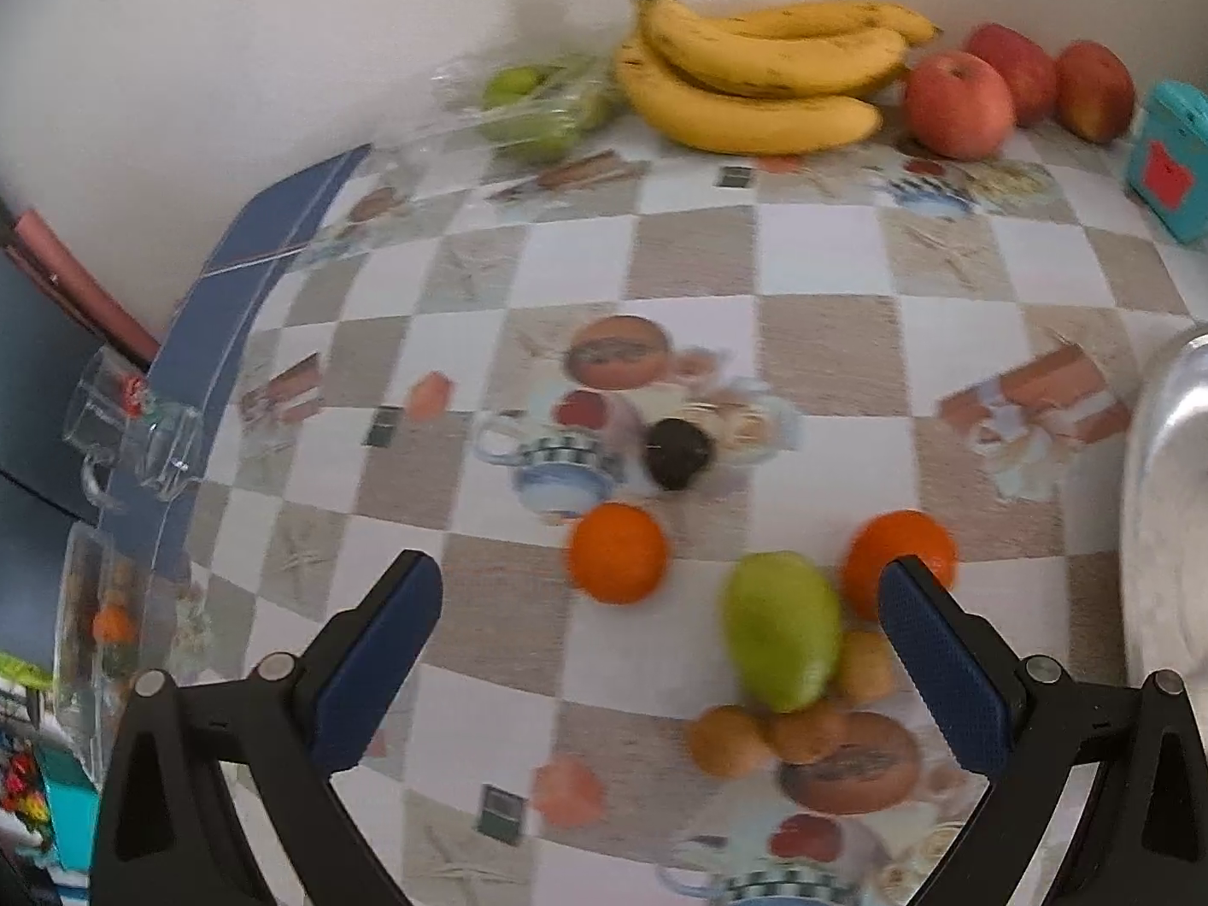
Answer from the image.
- the dark fruit width: 1 in
- depth order the green pear vs the dark fruit - farther: The dark fruit
